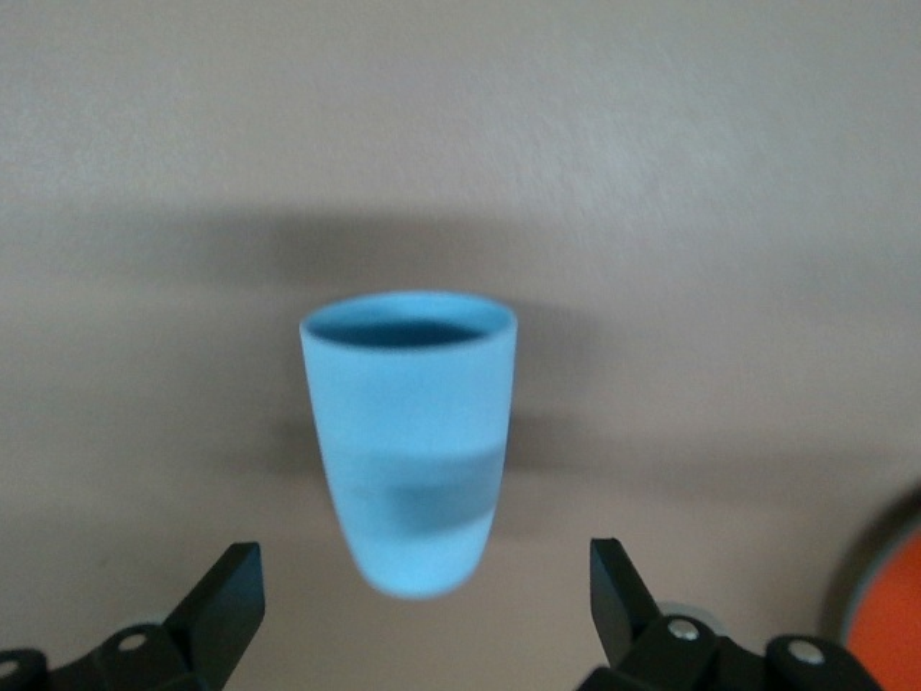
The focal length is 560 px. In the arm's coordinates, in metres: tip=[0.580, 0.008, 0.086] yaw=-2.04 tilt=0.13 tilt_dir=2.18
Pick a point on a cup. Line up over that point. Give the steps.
Cup: pixel (412, 438)
Going straight down, the gripper lands at: (438, 495)
Offset right in the picture ≈ -0.007 m
Offset up in the picture ≈ 0.023 m
Picture right, in the arm's axes = (cos(yaw), sin(yaw)) = (cos(-2.04), sin(-2.04)) = (-0.452, -0.892)
Picture up, in the arm's axes = (-sin(yaw), cos(yaw)) = (0.892, -0.452)
Move = offset right × picture right + offset up × picture up = -0.007 × (-0.452, -0.892) + 0.023 × (0.892, -0.452) = (0.024, -0.004) m
Target = tip + move = (0.580, 0.008) + (0.024, -0.004) = (0.604, 0.004) m
Distance to move = √(0.024² + (-0.004)²) = 0.024 m
Already lined up (within 0.02 m)? 0.024 ≥ 0.02, so no
